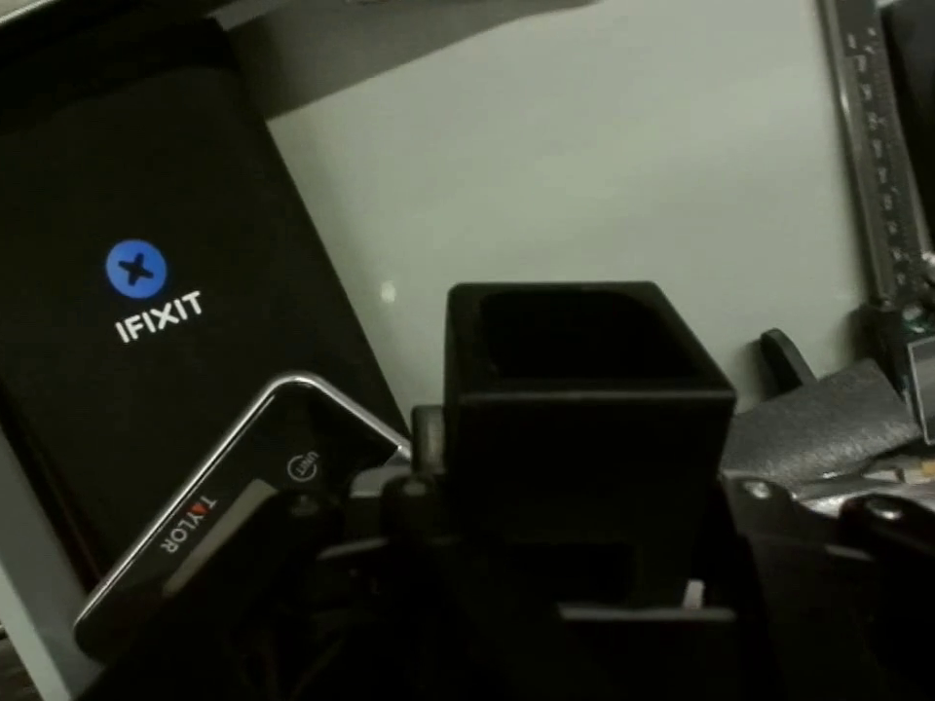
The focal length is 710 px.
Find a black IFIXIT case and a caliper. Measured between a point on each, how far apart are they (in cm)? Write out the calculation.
Black IFIXIT case: at (80, 196), depth: about 24.8 cm
Caliper: at (878, 166), depth: about 26.4 cm
Difference in the image plane: about 28.7 cm
Depth difference = 26.4 - 24.8 = 1.6 cm
Straight-line distance = sqrt(difference in the image plane^2 + depth difference^2) = sqrt(28.7^2 + 1.6^2) = 28.7 cm
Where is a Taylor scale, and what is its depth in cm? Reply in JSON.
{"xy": [313, 429], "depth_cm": 25.9}
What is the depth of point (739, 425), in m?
0.261
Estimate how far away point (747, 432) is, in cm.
25.9
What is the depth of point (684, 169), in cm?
27.3
